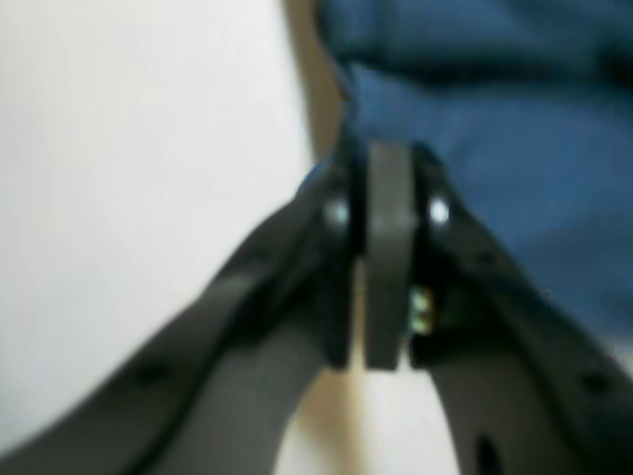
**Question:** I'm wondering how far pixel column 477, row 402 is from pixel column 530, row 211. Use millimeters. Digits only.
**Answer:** 83

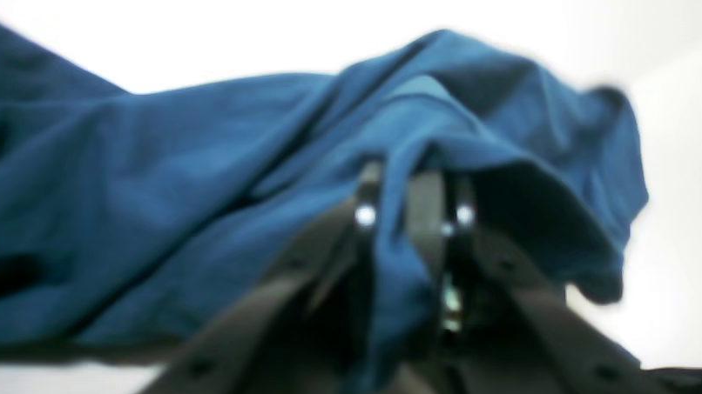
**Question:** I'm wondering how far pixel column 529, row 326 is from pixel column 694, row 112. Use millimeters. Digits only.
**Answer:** 369

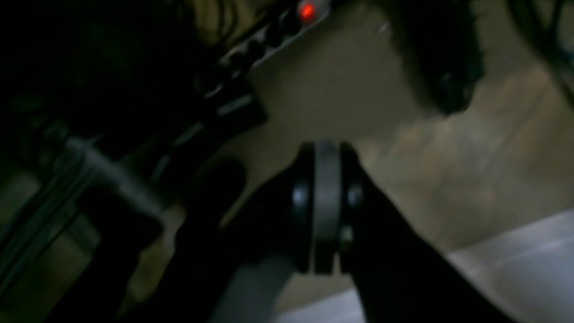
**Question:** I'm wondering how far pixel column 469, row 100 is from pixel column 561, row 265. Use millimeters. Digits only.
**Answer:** 801

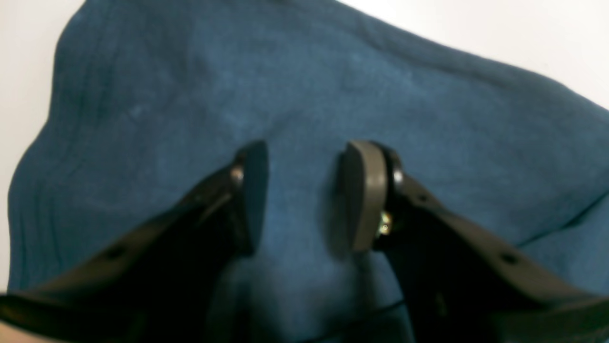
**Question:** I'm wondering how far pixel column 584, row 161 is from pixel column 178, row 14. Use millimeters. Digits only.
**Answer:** 219

